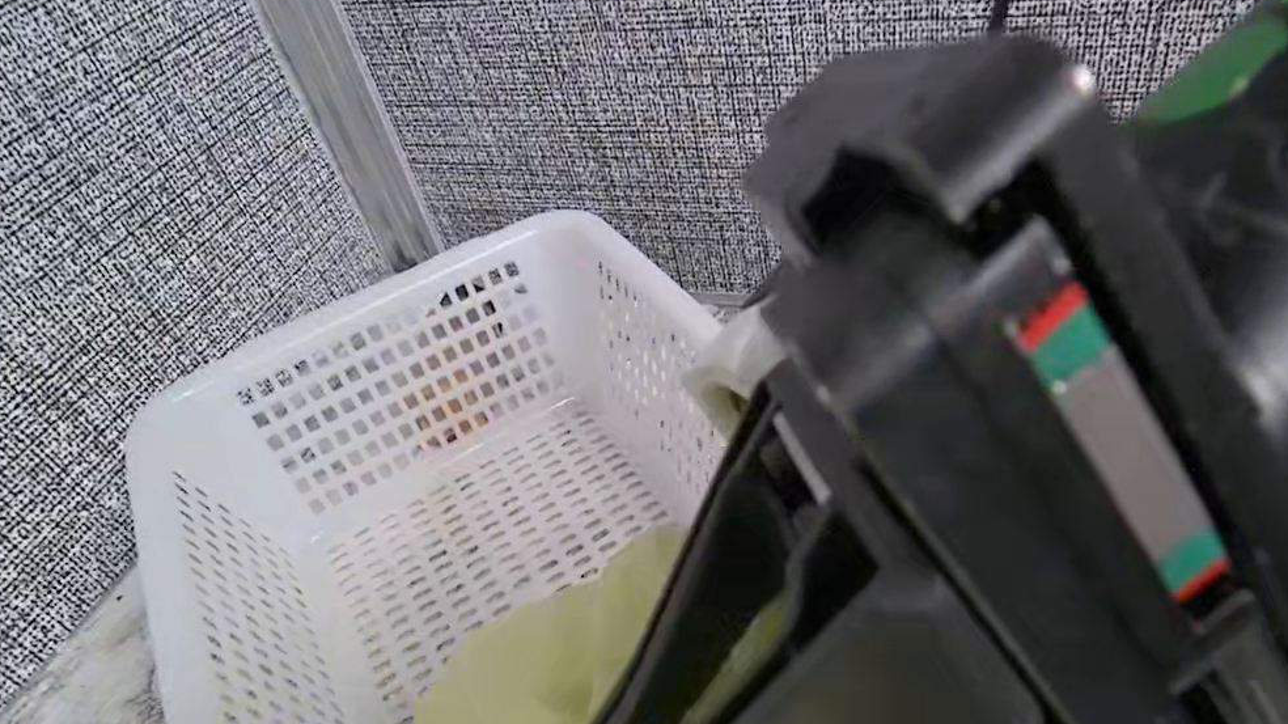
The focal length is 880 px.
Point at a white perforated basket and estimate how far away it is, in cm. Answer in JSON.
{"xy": [426, 453], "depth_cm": 52.0}
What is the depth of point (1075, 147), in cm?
6.6
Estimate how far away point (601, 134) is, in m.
0.620
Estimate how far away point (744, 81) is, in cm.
56.9
